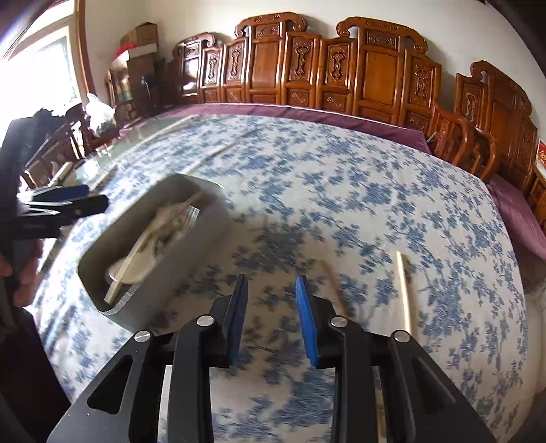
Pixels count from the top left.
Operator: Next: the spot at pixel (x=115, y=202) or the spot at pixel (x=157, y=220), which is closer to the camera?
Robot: spot at pixel (x=157, y=220)
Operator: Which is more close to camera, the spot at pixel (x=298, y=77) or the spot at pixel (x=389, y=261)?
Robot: spot at pixel (x=389, y=261)
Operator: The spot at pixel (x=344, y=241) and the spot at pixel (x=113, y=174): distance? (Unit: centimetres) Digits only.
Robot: 57.5
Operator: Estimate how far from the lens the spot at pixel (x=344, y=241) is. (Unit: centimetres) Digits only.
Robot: 25.3
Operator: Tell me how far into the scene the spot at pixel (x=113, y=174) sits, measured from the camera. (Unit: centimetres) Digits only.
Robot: 43.7
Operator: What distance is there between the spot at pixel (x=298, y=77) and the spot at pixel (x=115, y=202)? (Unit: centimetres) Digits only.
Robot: 117.0
